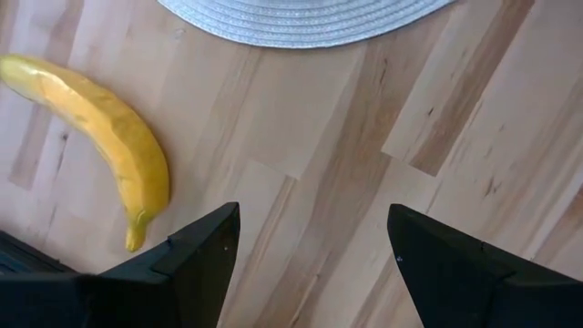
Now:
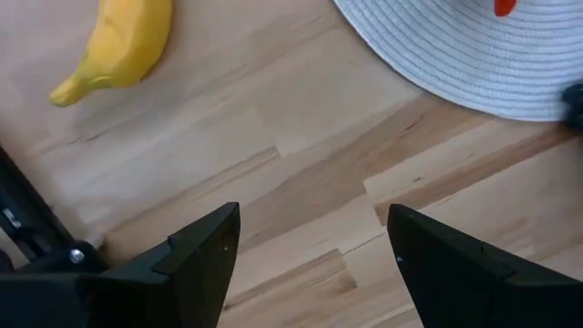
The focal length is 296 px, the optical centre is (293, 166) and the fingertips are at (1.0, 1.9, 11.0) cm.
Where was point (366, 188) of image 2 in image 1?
[388, 153]
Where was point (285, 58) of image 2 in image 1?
[246, 107]
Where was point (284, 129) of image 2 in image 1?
[284, 157]
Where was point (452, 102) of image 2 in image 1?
[401, 27]
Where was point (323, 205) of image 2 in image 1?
[363, 195]
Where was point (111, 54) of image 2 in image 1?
[134, 195]
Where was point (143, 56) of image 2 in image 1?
[155, 181]
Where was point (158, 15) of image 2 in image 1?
[147, 149]
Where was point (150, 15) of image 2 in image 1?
[141, 153]
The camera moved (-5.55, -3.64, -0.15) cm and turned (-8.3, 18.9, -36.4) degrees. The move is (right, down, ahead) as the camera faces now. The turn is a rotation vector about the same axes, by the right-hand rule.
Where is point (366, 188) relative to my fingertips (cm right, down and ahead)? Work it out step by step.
Match in image 1: (388, 153)
Lens distortion: small
Without the rotation = (388, 153) rotated by (8.3, -18.9, 36.4) degrees = (296, 141)
Disparity in x = 296 - 366 = -70 px
Pixels from centre = 296 - 293 = 3 px
Depth = (focal length * move right - pixels from centre * move ahead) / disparity = (296 * (-5.55) - 3 * (-0.15)) / (-70) = (-1642.8 - (-0.45)) / (-70) = -1642.35 / (-70) = 23.5 cm
Right of the camera = (x - centre x) * depth / focal length = (366 - 293) * 23.5 / 296 = 5.8 cm
Down from the camera = (y - centre y) * depth / focal length = (188 - 166) * 23.5 / 296 = 1.7 cm
From the fingertips = (right, down, depth) - fingertips = (5.8, 1.7, 23.5) - (1.0, 1.9, 11.0) = (4.8, -0.2, 12.5) cm
Between the fingers? no
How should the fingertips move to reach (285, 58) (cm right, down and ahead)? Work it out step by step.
Match in image 1: (246, 107)
Lens distortion: small
Without the rotation = (246, 107) rotated by (8.3, -18.9, 36.4) degrees = (206, 4)
Disparity in x = 206 - 285 = -79 px
Pixels from centre = 206 - 293 = -87 px
Depth = (focal length * move right - pixels from centre * move ahead) / disparity = (296 * (-5.55) - (-87) * (-0.15)) / (-79) = (-1642.8 - 13.05) / (-79) = -1655.85 / (-79) = 21.0 cm
Right of the camera = (x - centre x) * depth / focal length = (285 - 293) * 21.0 / 296 = -0.6 cm
Down from the camera = (y - centre y) * depth / focal length = (58 - 166) * 21.0 / 296 = -7.7 cm
From the fingertips = (right, down, depth) - fingertips = (-0.6, -7.7, 21.0) - (1.0, 1.9, 11.0) = (-1.6, -9.6, 10.0) cm
Between the fingers? no
